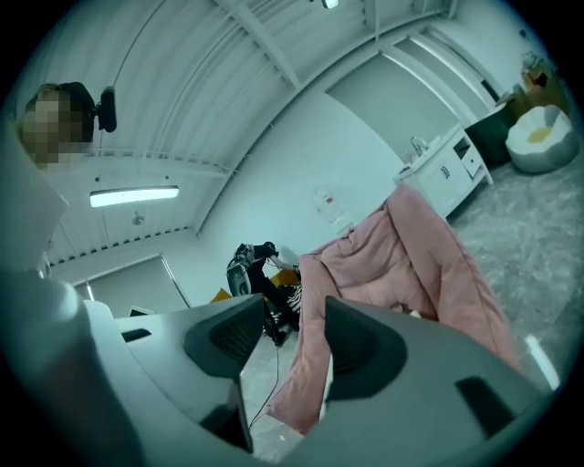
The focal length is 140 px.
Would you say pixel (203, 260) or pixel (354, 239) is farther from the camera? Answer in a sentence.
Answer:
Seen from the camera, of pixel (203, 260) and pixel (354, 239) the further one is pixel (203, 260).
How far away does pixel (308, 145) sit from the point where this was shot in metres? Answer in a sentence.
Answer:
Pixel (308, 145) has a depth from the camera of 1.78 m.
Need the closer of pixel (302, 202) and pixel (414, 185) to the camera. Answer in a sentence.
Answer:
Between pixel (302, 202) and pixel (414, 185), the one more in the foreground is pixel (414, 185).
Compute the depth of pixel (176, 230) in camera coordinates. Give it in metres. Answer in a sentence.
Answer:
The estimated depth of pixel (176, 230) from the camera is 2.74 m.
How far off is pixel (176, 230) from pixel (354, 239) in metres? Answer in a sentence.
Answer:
The estimated distance from pixel (176, 230) to pixel (354, 239) is 3.75 m.
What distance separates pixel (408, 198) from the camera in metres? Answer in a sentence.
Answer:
Pixel (408, 198) sits 0.38 m from the camera.
